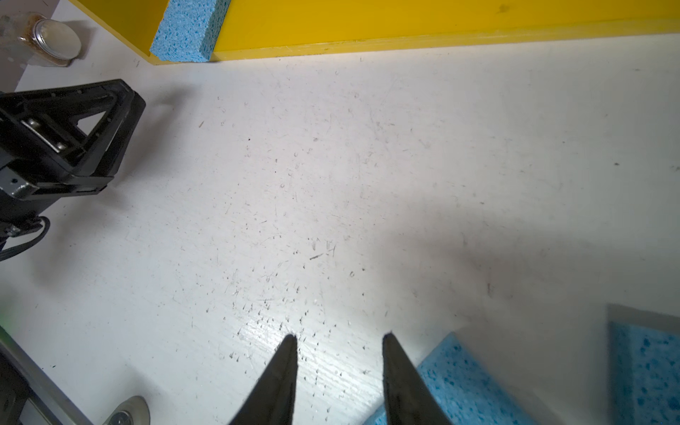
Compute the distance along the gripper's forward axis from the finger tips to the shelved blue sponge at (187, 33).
About 24.5 centimeters

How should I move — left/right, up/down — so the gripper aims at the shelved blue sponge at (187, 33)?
Left 15.8 centimeters, up 13.0 centimeters

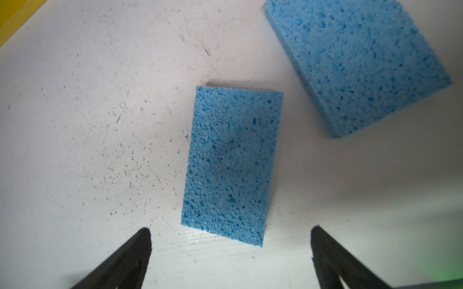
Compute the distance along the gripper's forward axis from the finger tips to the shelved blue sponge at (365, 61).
About 7.0 centimeters

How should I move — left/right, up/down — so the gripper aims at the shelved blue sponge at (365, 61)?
Right 10.1 centimeters, up 8.3 centimeters

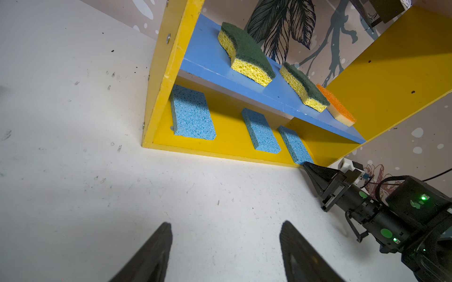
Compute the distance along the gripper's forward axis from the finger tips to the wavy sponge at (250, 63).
About 16.1 centimeters

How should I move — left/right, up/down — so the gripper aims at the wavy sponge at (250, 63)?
Right 3.5 centimeters, up 7.6 centimeters

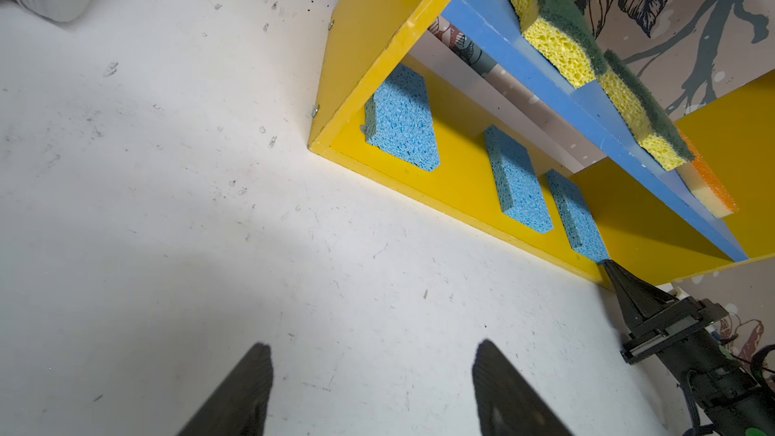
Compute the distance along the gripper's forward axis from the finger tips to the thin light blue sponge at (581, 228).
About 28.3 centimeters

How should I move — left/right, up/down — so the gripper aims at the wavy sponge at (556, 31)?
Right 11.8 centimeters, up 7.3 centimeters

